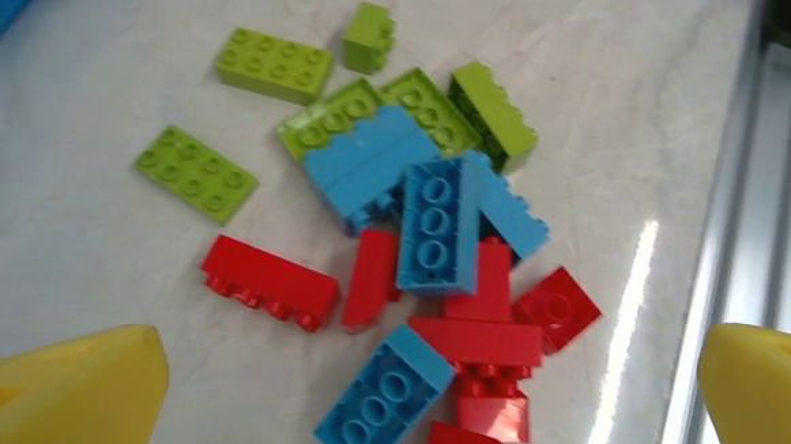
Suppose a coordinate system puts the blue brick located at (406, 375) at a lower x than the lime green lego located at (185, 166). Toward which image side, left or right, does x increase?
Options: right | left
left
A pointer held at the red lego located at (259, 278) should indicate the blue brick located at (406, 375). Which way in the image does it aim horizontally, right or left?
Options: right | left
right
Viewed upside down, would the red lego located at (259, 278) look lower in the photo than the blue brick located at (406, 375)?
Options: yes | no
yes
